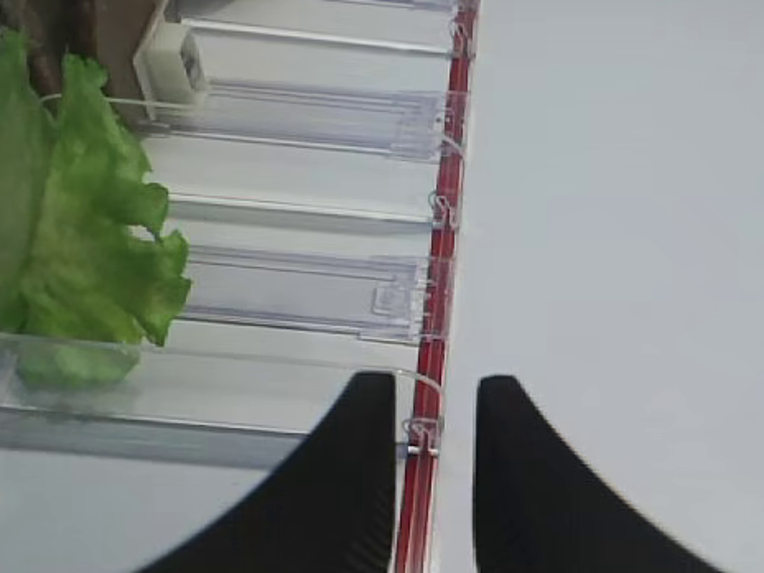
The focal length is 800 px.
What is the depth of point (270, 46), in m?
0.428
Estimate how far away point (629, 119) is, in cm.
40.6
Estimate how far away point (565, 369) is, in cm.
32.3
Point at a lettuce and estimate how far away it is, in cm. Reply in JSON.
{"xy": [48, 196], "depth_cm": 28.0}
